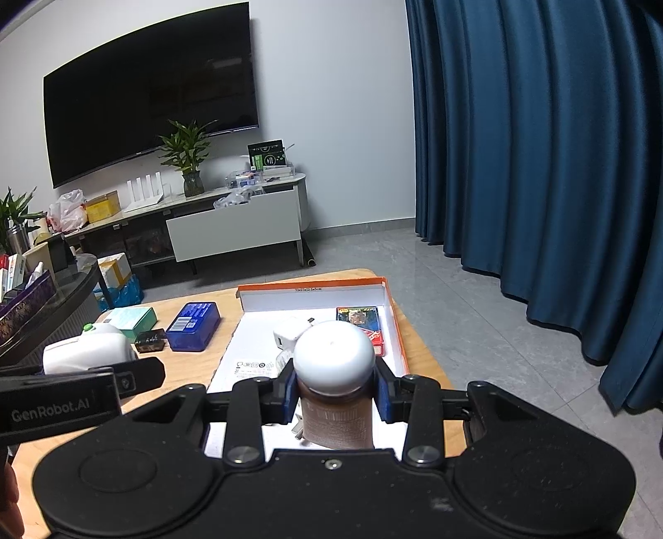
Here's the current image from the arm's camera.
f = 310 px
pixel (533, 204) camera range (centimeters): 90.9
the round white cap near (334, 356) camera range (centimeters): 10.3
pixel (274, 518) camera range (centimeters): 3.9
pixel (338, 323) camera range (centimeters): 11.4
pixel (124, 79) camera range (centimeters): 110.6
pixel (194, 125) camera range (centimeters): 131.6
